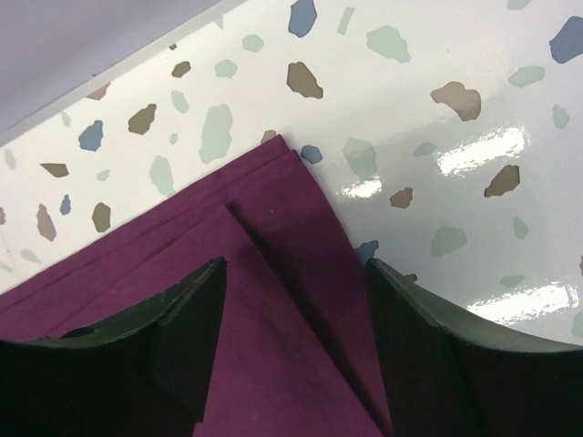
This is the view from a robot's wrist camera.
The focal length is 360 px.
Give the depth of pixel (489, 16) relative to the camera. In millimeters, please.
Depth: 131 mm.
Please compute the straight-line distance between pixel (273, 236) and pixel (391, 160). In millimeters, please.
Somewhere around 61 mm.
how far away is pixel (207, 228) from pixel (1, 307)
In millimeters, please.
~150 mm
